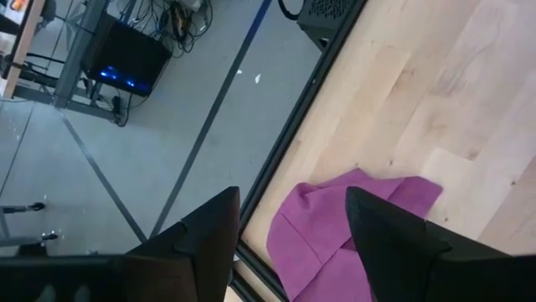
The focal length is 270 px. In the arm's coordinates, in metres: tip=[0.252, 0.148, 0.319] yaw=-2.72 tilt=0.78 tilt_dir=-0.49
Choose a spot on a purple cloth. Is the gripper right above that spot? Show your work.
Purple cloth: pixel (335, 244)
Going straight down, the gripper lands at: (400, 214)
Error right in the image ~ -0.086 m
Error up in the image ~ -0.042 m
Image right, in the arm's axes = (cos(yaw), sin(yaw)) = (cos(-2.72), sin(-2.72)) = (-0.912, -0.409)
Image up, in the arm's axes = (-sin(yaw), cos(yaw)) = (0.409, -0.912)
Move = error right * image right + error up * image up = -0.086 * (-0.912, -0.409) + (-0.042) * (0.409, -0.912) = (0.061, 0.073) m
Goal = tip + move = (0.252, 0.148) + (0.061, 0.073) = (0.313, 0.221) m
Length of the move = sqrt(0.061**2 + 0.073**2) = 0.095 m
Lined up (within 0.02 m)? 0.095 >= 0.02, so no
